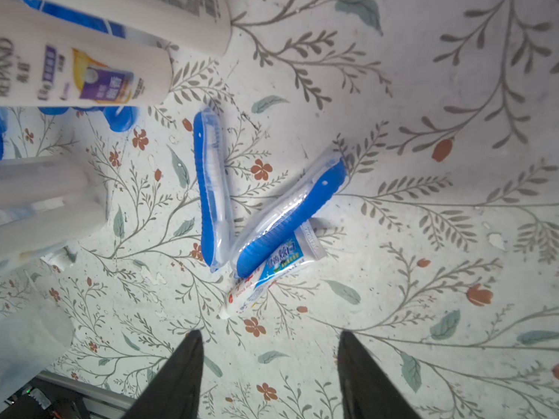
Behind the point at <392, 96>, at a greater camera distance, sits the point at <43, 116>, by 9 centimeters.
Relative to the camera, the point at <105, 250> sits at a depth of 25 centimeters.
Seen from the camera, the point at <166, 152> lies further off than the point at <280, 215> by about 3 centimeters.
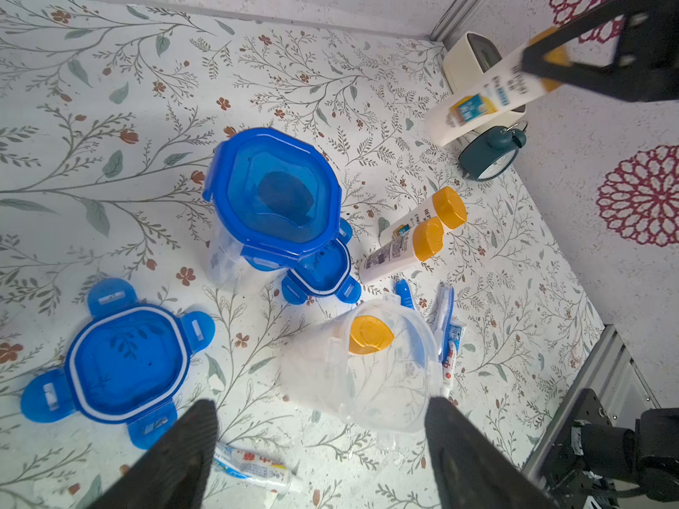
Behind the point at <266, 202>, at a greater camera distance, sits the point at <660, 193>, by 36 centimeters.
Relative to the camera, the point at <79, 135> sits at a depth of 26 centimeters.
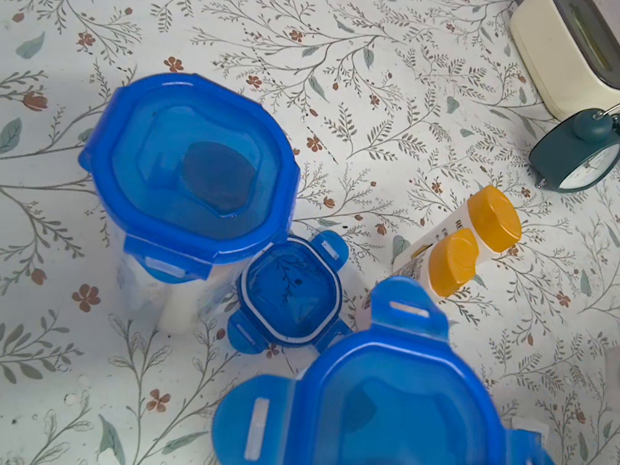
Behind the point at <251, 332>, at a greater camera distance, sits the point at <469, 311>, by 9 centimeters.
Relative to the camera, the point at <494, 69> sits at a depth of 58 centimeters.
